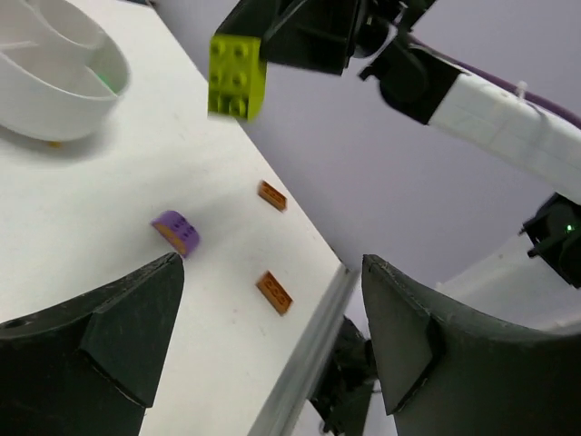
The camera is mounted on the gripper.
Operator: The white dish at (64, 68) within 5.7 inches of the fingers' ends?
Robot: No
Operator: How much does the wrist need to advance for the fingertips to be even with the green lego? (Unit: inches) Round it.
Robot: 5 inches
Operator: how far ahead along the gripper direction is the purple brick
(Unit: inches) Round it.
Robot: 8 inches
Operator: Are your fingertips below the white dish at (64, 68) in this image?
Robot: Yes
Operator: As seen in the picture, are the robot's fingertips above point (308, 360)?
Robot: Yes
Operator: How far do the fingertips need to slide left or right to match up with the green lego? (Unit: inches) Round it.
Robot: Left by 1 inch
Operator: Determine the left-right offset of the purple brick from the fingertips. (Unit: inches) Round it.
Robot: Left by 5 inches
